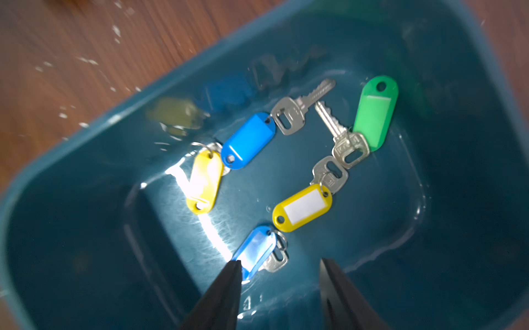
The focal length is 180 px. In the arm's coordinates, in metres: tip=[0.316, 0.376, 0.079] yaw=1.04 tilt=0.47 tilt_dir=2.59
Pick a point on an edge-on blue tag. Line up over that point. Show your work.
Edge-on blue tag: pixel (258, 246)
Where the gripper would land: (273, 235)
Offset right in the picture ≈ -0.012 m
Offset up in the picture ≈ -0.008 m
Picture right, in the arm's axes = (cos(yaw), sin(yaw)) = (cos(1.04), sin(1.04)) = (0.506, 0.862)
Picture up, in the arm's axes = (-sin(yaw), cos(yaw)) = (-0.862, 0.506)
Move = offset right × picture right + offset up × picture up = -0.012 × (0.506, 0.862) + (-0.008) × (-0.862, 0.506) = (0.001, -0.014) m
Goal = tip + move = (0.316, 0.376) + (0.001, -0.014) = (0.317, 0.362) m
Length of the move = √(0.001² + (-0.014)²) = 0.014 m
Lined up to begin with (within 0.02 m)? 0.014 < 0.02, so yes
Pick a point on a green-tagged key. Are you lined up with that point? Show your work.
Green-tagged key: pixel (381, 90)
Where the gripper would land: (273, 235)
Offset right in the picture ≈ 0.074 m
Offset up in the picture ≈ 0.101 m
Picture right, in the arm's axes = (cos(yaw), sin(yaw)) = (cos(1.04), sin(1.04)) = (0.506, 0.862)
Picture up, in the arm's axes = (-sin(yaw), cos(yaw)) = (-0.862, 0.506)
Move = offset right × picture right + offset up × picture up = 0.074 × (0.506, 0.862) + 0.101 × (-0.862, 0.506) = (-0.050, 0.115) m
Goal = tip + move = (0.316, 0.376) + (-0.050, 0.115) = (0.266, 0.491) m
Length of the move = √((-0.050)² + 0.115²) = 0.125 m
Lined up (within 0.02 m)? 0.125 ≥ 0.02, so no
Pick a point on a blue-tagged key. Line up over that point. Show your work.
Blue-tagged key: pixel (252, 136)
Where the gripper would land: (273, 235)
Offset right in the picture ≈ -0.017 m
Offset up in the picture ≈ 0.072 m
Picture right, in the arm's axes = (cos(yaw), sin(yaw)) = (cos(1.04), sin(1.04)) = (0.506, 0.862)
Picture up, in the arm's axes = (-sin(yaw), cos(yaw)) = (-0.862, 0.506)
Move = offset right × picture right + offset up × picture up = -0.017 × (0.506, 0.862) + 0.072 × (-0.862, 0.506) = (-0.071, 0.022) m
Goal = tip + move = (0.316, 0.376) + (-0.071, 0.022) = (0.245, 0.398) m
Length of the move = √((-0.071)² + 0.022²) = 0.074 m
Lined up to begin with (within 0.02 m)? 0.074 ≥ 0.02, so no
